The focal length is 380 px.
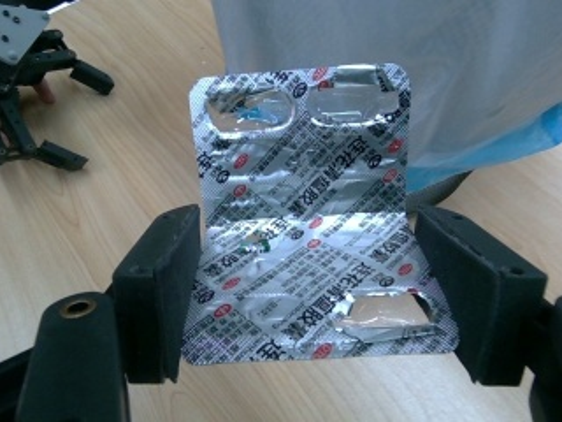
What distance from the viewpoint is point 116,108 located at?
40.0cm

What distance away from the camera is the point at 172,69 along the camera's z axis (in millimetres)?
421

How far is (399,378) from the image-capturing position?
0.901ft

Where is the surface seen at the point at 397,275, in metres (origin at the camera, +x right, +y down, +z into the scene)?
(0.028, 0.015, 0.091)

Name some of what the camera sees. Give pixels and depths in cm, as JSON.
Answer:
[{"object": "silver blister pack", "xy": [306, 220], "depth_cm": 10.9}]

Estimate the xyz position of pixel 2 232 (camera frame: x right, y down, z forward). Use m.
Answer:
(-0.253, 0.020, 0.340)

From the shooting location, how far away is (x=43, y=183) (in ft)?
1.186

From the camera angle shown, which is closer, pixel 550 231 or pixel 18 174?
pixel 550 231

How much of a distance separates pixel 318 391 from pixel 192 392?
9.1 cm

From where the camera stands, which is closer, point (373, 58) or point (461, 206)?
point (373, 58)

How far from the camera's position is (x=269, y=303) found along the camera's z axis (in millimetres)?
88

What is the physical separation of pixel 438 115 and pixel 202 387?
0.238 metres

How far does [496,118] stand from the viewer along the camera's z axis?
0.566 ft

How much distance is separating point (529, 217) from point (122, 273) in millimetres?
354

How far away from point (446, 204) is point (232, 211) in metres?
0.278

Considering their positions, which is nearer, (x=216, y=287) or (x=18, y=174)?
(x=216, y=287)

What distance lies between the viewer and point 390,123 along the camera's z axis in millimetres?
100

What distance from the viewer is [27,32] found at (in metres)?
0.292
